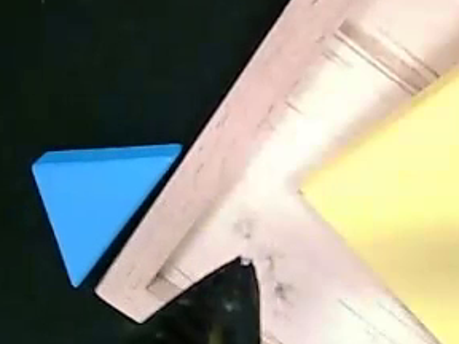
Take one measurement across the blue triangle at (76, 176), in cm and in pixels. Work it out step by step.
Physical size ≈ 2.4 cm
Opposite edges: (47, 154), (129, 217)
Size in the image = √((129 - 47)² + (217 - 154)²) = 103 px
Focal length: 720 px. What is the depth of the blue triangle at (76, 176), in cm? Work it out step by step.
Distance = focal length · physical size / size in the image = 720 · 2.4 / 103 = 16.8 cm
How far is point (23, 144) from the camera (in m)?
0.17
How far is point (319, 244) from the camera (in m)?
0.18
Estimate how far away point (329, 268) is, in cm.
18.3
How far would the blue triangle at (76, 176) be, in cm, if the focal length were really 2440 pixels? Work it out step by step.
Distance = focal length · physical size / size in the image = 2440 · 2.4 / 103 = 56.9 cm
